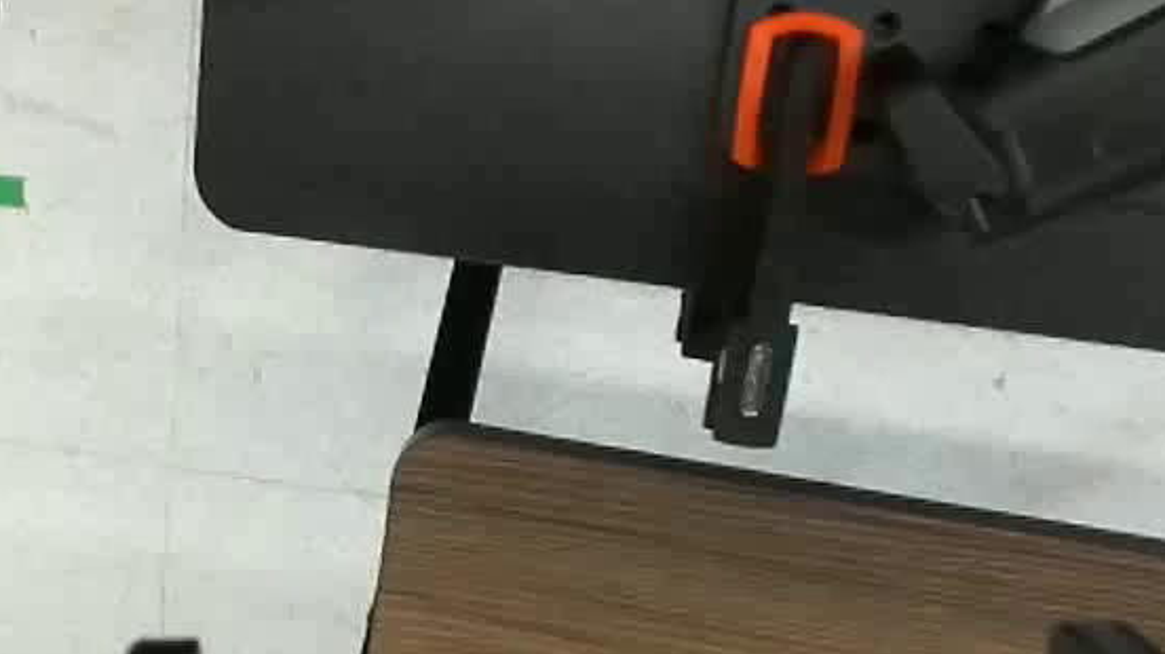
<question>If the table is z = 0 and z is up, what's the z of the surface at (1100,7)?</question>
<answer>1.7 in.</answer>
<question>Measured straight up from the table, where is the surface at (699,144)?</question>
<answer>0.0 in.</answer>
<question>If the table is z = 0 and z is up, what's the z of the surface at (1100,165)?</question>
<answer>1.8 in.</answer>
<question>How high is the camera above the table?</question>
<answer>17.1 in.</answer>
